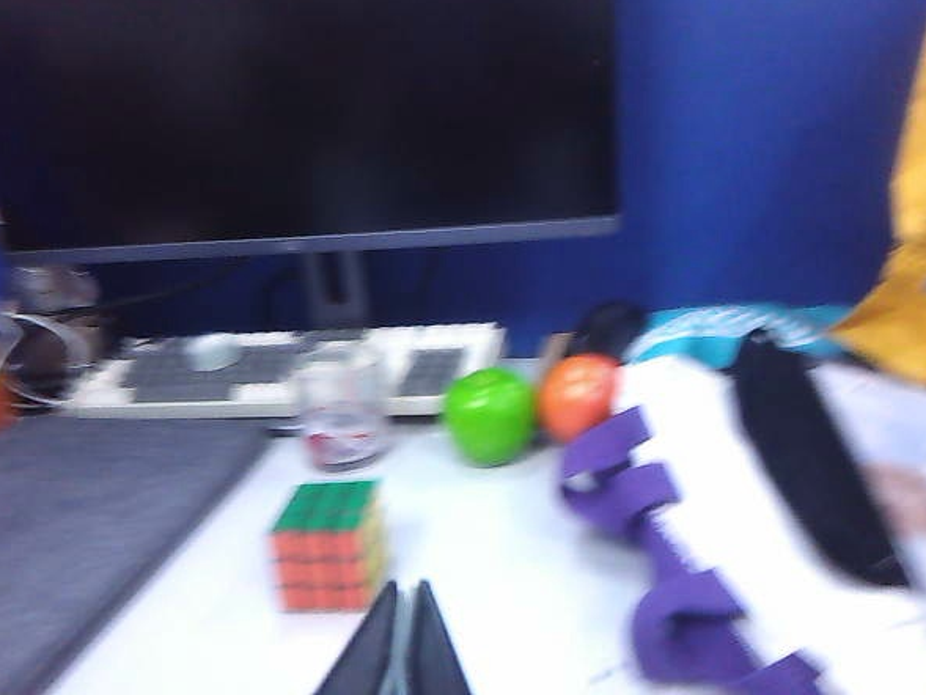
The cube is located 358 mm from the end effector's fingertips.
